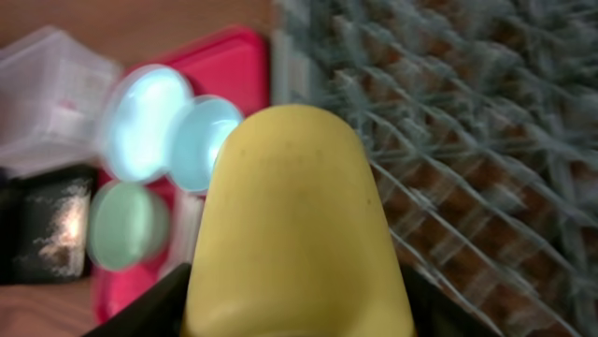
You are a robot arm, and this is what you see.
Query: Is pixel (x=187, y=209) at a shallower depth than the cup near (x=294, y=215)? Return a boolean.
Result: False
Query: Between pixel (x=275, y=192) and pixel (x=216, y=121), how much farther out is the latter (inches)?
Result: 12.6
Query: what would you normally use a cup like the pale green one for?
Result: It's normally used for holding drinks.
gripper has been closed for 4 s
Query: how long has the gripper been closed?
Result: 4 s
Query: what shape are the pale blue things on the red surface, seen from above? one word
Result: round
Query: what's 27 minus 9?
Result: 18
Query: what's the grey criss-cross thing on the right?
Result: a wire rack or grid
